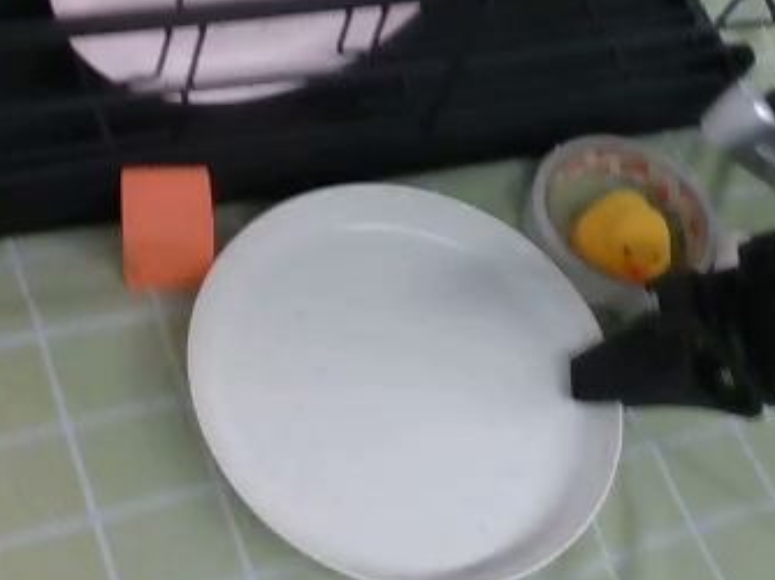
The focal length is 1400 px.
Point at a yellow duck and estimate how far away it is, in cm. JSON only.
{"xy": [620, 235], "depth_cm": 66.9}
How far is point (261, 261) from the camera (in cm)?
61.0
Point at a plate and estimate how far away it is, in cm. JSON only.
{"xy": [381, 335], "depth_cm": 63.0}
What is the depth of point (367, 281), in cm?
64.1
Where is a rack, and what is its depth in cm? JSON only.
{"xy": [567, 29], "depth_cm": 73.3}
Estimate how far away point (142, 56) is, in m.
0.597
